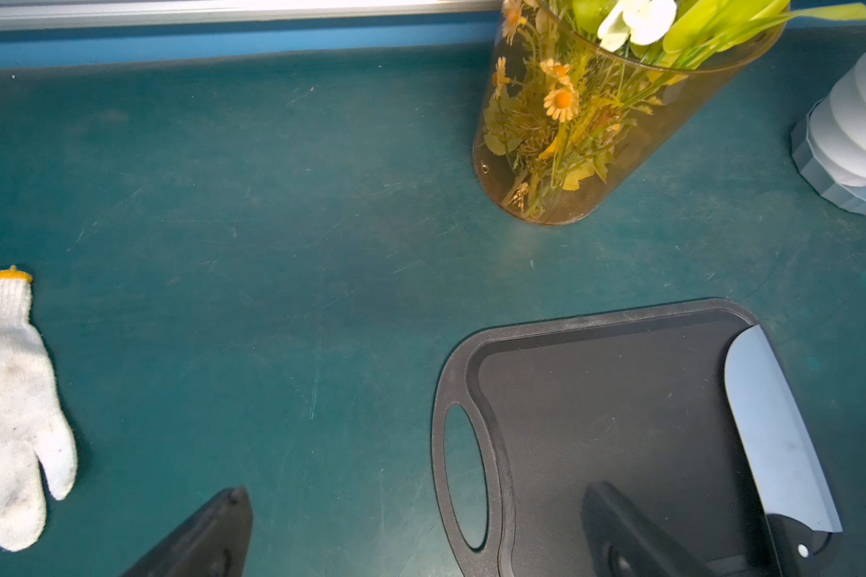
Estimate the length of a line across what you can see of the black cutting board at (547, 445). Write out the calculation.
Real span ≈ 25.3 cm
Endpoints: (432, 451), (738, 436)
Span in pixels = √((738 - 432)² + (451 - 436)²) = 306 px
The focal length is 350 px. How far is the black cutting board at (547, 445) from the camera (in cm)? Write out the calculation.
Depth = focal length · real span / span in pixels = 350 · 25.3 / 306 = 28.9 cm
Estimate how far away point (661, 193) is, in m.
0.344
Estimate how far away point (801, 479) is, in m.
0.271
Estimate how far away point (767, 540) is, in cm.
25.8
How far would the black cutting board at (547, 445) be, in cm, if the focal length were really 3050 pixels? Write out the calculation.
Depth = focal length · real span / span in pixels = 3050 · 25.3 / 306 = 252.2 cm
